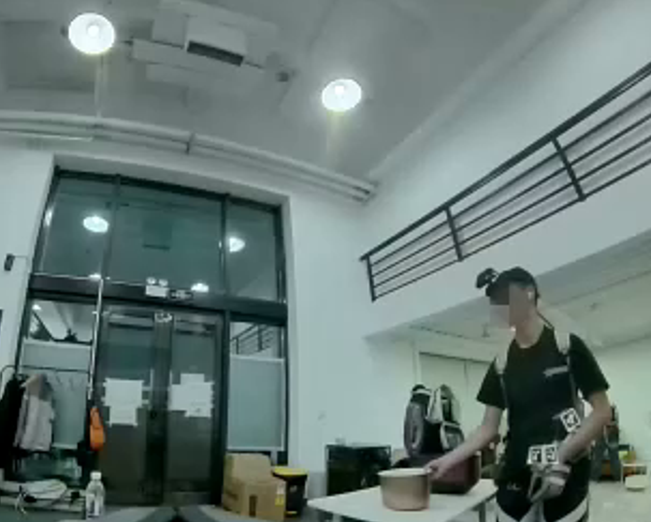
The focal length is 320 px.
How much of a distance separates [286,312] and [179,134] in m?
2.917

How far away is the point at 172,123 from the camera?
13.941 feet

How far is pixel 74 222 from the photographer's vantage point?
136.85 inches

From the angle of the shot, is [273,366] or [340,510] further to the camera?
[273,366]

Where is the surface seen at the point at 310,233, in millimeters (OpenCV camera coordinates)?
(-223, -432, 5280)

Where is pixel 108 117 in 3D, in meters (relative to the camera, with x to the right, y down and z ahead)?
(-2.679, -2.153, 3.731)

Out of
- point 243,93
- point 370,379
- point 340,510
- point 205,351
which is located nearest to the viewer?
point 340,510

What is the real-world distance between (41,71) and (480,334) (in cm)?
742.9

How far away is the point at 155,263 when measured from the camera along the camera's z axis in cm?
389.9

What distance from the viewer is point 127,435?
2779 mm

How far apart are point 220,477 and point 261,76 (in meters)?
5.101

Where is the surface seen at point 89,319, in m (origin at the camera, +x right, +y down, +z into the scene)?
(-2.717, 0.577, 3.068)

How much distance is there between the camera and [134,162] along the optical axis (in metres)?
4.052

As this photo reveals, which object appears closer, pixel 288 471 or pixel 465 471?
pixel 465 471

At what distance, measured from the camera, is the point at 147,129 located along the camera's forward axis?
3.919 meters

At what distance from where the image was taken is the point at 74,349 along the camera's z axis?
2810 millimetres

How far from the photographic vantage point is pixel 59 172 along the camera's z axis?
143.13 inches

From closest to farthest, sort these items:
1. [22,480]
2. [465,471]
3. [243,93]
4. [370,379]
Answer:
[465,471], [22,480], [243,93], [370,379]

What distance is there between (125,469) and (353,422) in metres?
3.121

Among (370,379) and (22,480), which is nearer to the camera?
(22,480)

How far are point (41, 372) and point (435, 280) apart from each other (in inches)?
192.10

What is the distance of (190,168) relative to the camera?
4.516m

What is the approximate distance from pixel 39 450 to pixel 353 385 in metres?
4.128
